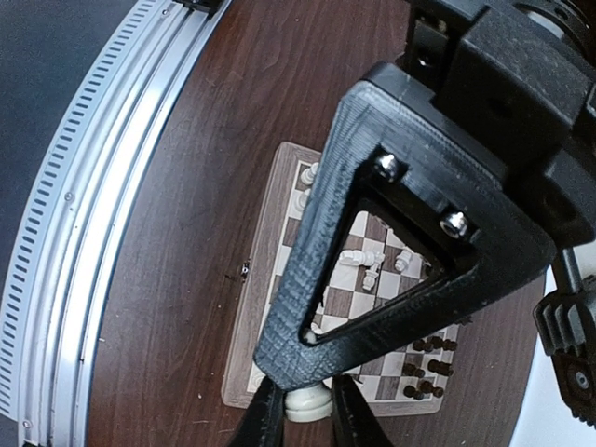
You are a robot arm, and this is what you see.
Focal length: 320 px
Can you tell how far point [65, 66] is from the camera?
a) 4.3 inches b) 7.0 inches c) 11.4 inches
c) 11.4 inches
Quick one: depth of point [105, 354]?
a) 18.5 inches b) 10.5 inches
b) 10.5 inches
Find the real distance, not the image one, between point [539, 426] and point [105, 354].
a) 28.6 inches b) 19.6 inches
a) 28.6 inches
Can you tell if point [327, 175] is closer to the camera than point [447, 418]?
a) Yes b) No
a) Yes
Is point [311, 354] further away from the camera than point [256, 155]?
a) No b) Yes
a) No
Quick one: depth of point [539, 426]?
a) 15.7 inches b) 64.3 inches c) 31.8 inches
a) 15.7 inches
Estimate, in the real 3D scene, the distance from point [327, 175] to point [311, 354].
a) 1.0 inches b) 1.8 inches c) 3.3 inches
b) 1.8 inches
Checking: how far is point [447, 418] from point [65, 66]?
a) 131.7 inches b) 28.5 inches c) 61.2 inches
b) 28.5 inches
